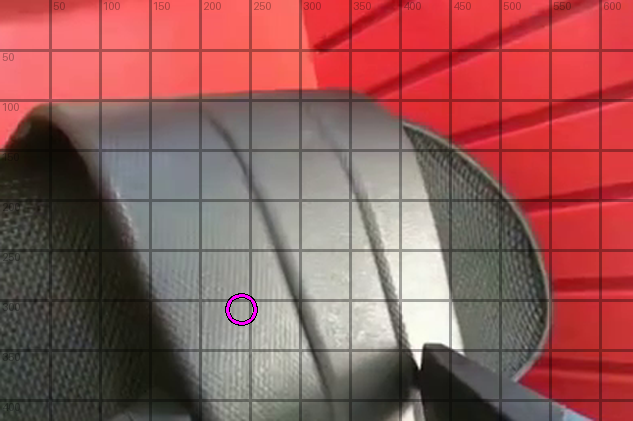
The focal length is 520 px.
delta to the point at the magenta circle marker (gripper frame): 1.9 cm left, 1.7 cm up, 0.8 cm back
